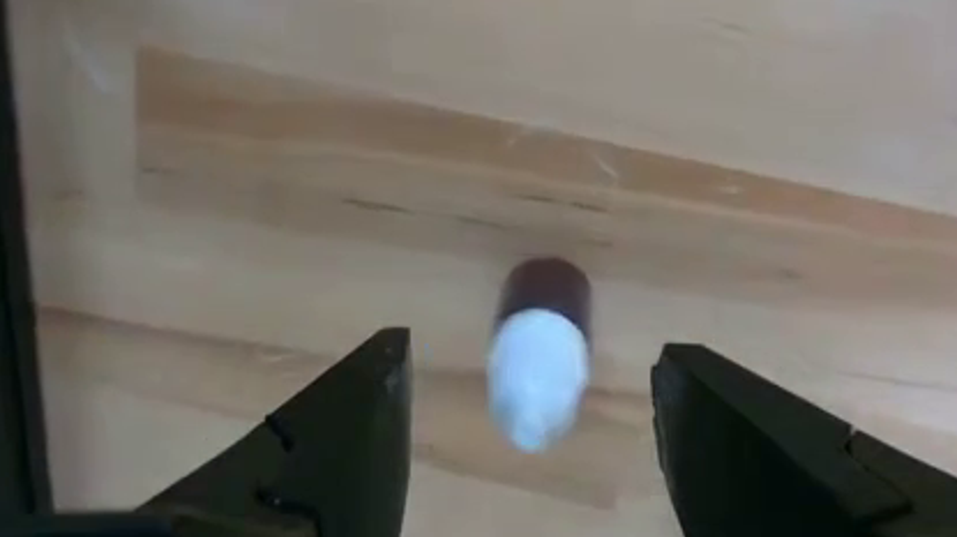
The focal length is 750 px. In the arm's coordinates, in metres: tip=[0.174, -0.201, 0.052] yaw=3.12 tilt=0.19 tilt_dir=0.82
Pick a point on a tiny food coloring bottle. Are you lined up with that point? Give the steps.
Tiny food coloring bottle: pixel (533, 349)
Where the gripper would land: (556, 188)
Error right in the image ≈ -0.002 m
Error up in the image ≈ -0.018 m
Image right, in the arm's axes = (cos(yaw), sin(yaw)) = (cos(3.12), sin(3.12)) = (-1.000, 0.022)
Image up, in the arm's axes = (-sin(yaw), cos(yaw)) = (-0.022, -1.000)
Move = error right × image right + error up × image up = -0.002 × (-1.000, 0.022) + (-0.018) × (-0.022, -1.000) = (0.002, 0.018) m
New position = tip + move = (0.174, -0.201) + (0.002, 0.018) = (0.176, -0.183) m
Length of the move = √(0.002² + 0.018²) = 0.018 m
Lined up (within 0.02 m)? 0.018 < 0.02, so yes
